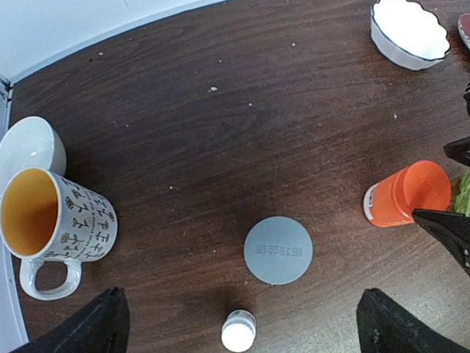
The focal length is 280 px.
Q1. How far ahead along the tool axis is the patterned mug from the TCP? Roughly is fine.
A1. 16 cm.

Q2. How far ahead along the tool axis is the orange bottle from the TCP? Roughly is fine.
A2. 12 cm.

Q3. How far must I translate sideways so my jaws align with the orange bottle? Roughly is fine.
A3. Right 15 cm.

